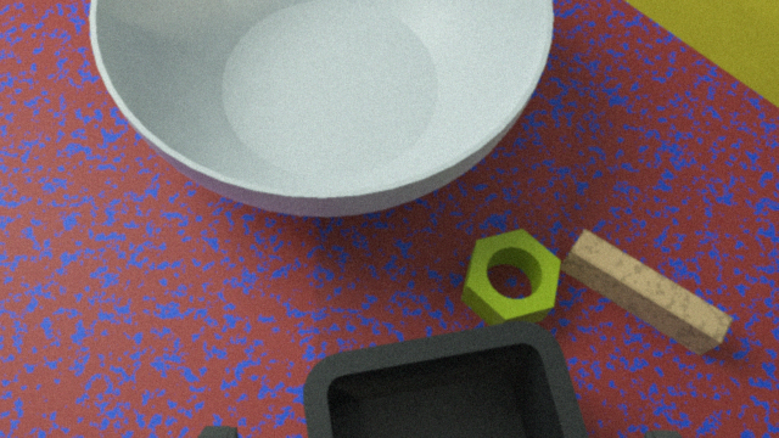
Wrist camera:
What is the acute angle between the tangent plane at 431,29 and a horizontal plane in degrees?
35
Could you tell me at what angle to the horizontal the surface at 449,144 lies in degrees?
41
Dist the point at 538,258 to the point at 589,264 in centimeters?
1.9
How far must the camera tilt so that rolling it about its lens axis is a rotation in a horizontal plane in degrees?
26
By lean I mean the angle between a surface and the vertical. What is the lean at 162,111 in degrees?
40
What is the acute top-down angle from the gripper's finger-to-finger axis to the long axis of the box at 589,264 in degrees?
34
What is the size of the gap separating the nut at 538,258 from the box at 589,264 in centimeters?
0.5
